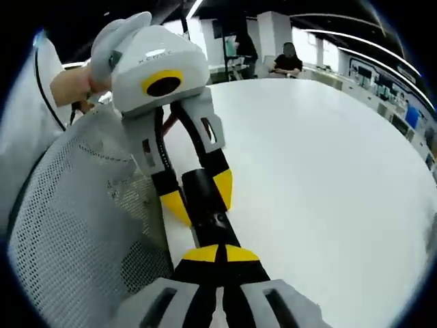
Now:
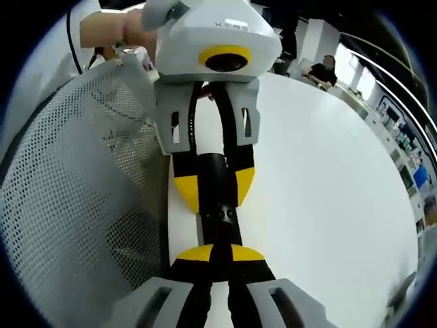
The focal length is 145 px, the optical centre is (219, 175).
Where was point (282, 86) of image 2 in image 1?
[251, 88]
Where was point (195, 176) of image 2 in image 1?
[177, 191]
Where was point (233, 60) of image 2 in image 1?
[168, 82]
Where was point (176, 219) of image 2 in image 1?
[174, 236]
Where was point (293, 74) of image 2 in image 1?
[261, 75]
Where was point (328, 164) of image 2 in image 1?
[313, 142]
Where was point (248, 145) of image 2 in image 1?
[217, 150]
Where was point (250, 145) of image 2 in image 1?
[218, 149]
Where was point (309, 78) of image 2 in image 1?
[277, 72]
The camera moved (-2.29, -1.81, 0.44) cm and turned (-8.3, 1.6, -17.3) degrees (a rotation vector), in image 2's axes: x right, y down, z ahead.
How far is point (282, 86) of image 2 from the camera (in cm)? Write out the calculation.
Match in image 1: (251, 88)
Lens distortion: too large to triangulate
Depth by eye: about 46.7 cm
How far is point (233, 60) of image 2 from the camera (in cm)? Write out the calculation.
Match in image 1: (168, 82)
Lens distortion: too large to triangulate
Depth by eye: about 6.1 cm
